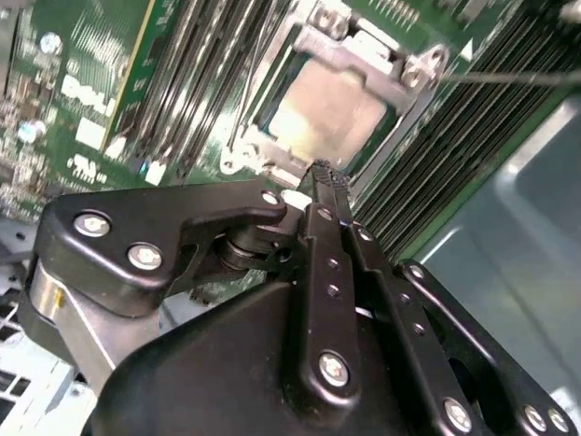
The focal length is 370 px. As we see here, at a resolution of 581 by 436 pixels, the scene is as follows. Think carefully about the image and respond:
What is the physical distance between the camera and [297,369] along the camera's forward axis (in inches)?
2.39

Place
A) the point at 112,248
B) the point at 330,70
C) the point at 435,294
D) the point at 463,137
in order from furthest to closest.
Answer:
the point at 463,137
the point at 330,70
the point at 435,294
the point at 112,248

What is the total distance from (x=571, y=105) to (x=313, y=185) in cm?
12.8

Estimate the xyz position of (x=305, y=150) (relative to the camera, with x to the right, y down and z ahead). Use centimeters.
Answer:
(0.7, -3.2, 17.7)

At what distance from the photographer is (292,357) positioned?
2.56 inches

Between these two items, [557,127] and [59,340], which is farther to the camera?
[557,127]

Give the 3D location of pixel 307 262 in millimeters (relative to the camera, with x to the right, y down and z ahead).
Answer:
(4, 11, 90)

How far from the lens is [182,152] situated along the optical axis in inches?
7.20

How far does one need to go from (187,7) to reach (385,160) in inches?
4.35

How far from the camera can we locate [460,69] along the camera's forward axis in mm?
163

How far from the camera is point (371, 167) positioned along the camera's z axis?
184 millimetres

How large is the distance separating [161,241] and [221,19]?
116mm

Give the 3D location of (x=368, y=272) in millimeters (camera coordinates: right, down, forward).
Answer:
(22, 15, 102)

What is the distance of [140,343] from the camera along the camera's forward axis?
0.07 m

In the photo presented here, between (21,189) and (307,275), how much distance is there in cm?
19.3

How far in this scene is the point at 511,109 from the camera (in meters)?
0.17

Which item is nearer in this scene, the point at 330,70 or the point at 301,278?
the point at 301,278

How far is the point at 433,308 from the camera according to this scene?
106 millimetres

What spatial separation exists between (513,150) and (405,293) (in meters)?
0.13

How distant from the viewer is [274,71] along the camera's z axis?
162 mm

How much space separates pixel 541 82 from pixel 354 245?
0.12 metres

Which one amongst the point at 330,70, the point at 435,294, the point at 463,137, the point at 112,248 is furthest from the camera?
the point at 463,137

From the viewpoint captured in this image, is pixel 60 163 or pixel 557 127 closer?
pixel 557 127
